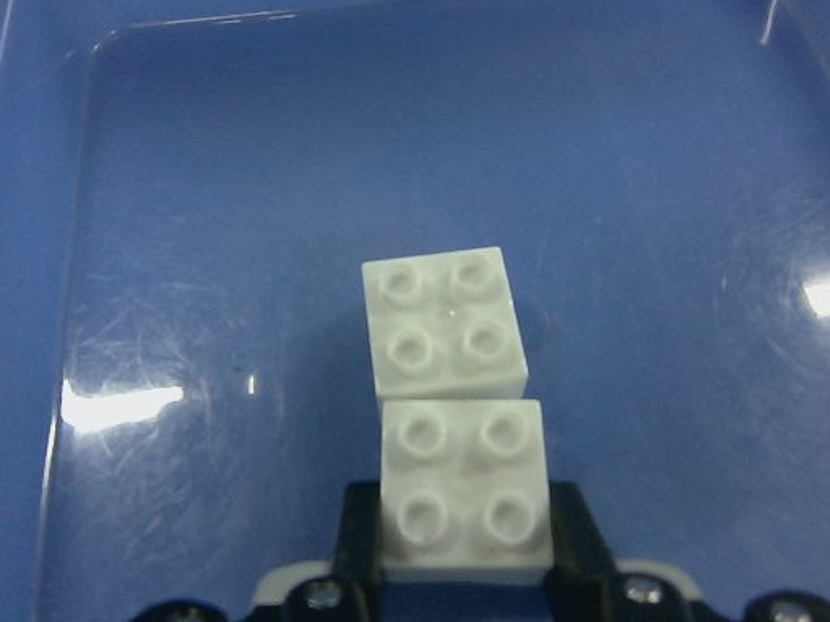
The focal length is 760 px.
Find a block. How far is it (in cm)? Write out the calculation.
Location: (465, 501)
Endpoints: (466, 400), (466, 582)
Size in pixels = 582 − 400 = 182 px
Actual size ≈ 3.4 cm
Depth = focal length × actual size / size in pixels = 760 × 3.4 / 182 = 14.2 cm
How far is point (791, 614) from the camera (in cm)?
10.3
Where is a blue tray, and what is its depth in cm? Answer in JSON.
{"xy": [639, 80], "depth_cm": 22.4}
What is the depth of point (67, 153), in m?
0.210
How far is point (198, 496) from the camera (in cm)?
16.4
